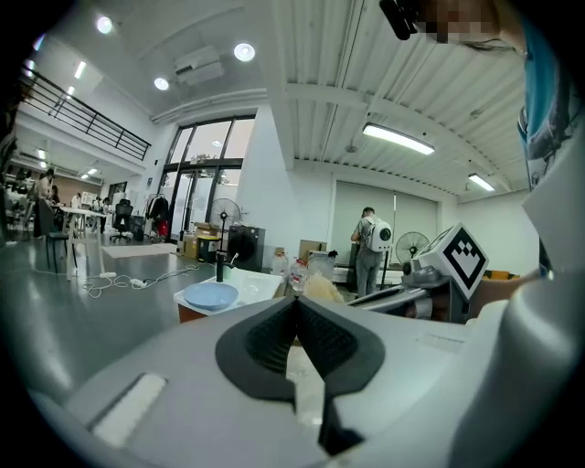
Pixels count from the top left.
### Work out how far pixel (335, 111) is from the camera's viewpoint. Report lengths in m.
The distance from the camera to pixel (335, 111) is 1.48 m.

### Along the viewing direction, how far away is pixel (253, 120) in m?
Measured from the camera, pixel (253, 120) is 3.57 m away.

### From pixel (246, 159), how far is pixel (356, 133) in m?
In the real scene, pixel (246, 159) and pixel (356, 133) are separated by 2.71 m, point to point.

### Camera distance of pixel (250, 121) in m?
In camera coordinates, pixel (250, 121) has a depth of 3.57 m.

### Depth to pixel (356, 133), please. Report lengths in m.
In this image, the depth of pixel (356, 133) is roughly 1.68 m.

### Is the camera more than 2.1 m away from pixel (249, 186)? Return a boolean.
True

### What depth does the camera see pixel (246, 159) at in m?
The estimated depth of pixel (246, 159) from the camera is 3.26 m.

